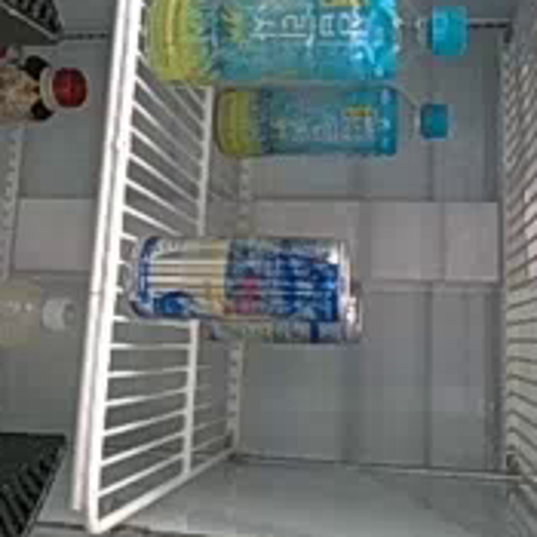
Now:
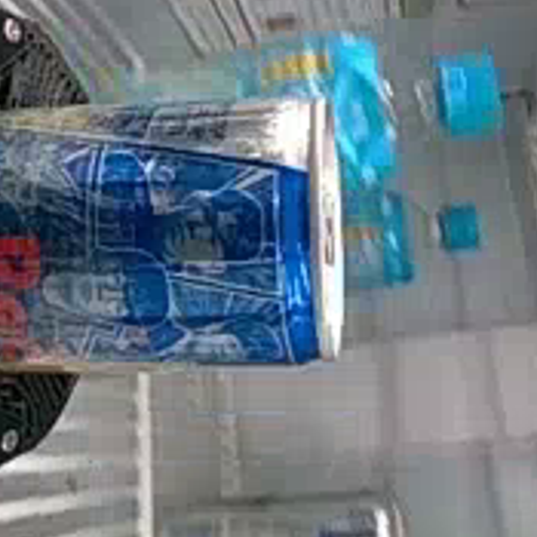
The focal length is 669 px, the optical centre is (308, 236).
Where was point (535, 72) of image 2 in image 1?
[515, 9]
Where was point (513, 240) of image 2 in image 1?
[476, 139]
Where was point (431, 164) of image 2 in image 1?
[424, 71]
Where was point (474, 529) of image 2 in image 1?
[411, 339]
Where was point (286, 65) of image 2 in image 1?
out of view
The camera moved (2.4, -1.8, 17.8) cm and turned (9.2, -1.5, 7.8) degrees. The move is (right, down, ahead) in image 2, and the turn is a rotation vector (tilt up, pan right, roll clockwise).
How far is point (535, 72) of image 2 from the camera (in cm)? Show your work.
Match in image 1: (515, 9)
Lens distortion: small
Corrected for the turn = (515, 9) rotated by (-9.2, 1.5, -7.8) degrees = (500, 96)
Parallax in x = 500 - 535 = -35 px
Pixels from centre = 500 - 308 = 192 px
Depth = (focal length * move right - pixels from centre * move ahead) / parallax = (669 * 2.4 - 192 * 17.8) / (-35) = (1605.6 - 3417.6) / (-35) = -1812 / (-35) = 51.8 cm
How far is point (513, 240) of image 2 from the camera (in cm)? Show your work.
Match in image 1: (476, 139)
Lens distortion: small
Corrected for the turn = (476, 139) rotated by (-9.2, 1.5, -7.8) degrees = (485, 224)
Parallax in x = 485 - 513 = -28 px
Pixels from centre = 485 - 308 = 177 px
Depth = (focal length * move right - pixels from centre * move ahead) / parallax = (669 * 2.4 - 177 * 17.8) / (-28) = (1605.6 - 3150.6) / (-28) = -1545 / (-28) = 55.2 cm
